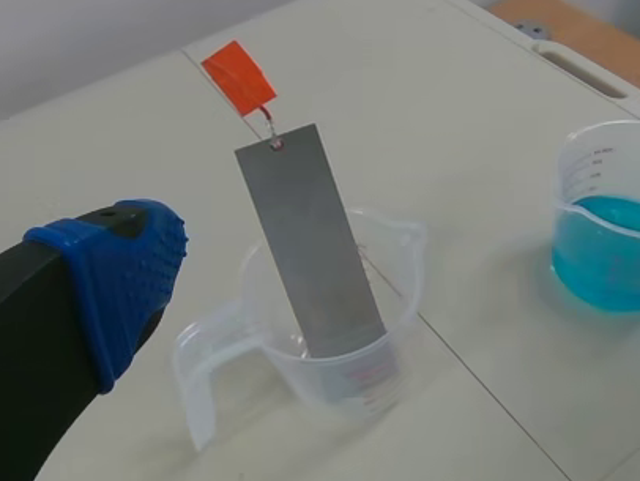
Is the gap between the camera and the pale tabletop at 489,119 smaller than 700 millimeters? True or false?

true

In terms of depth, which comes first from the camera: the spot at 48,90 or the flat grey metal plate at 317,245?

the flat grey metal plate at 317,245

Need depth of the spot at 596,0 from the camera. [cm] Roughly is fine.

116 centimeters

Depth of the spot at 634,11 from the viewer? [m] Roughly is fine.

1.26 meters

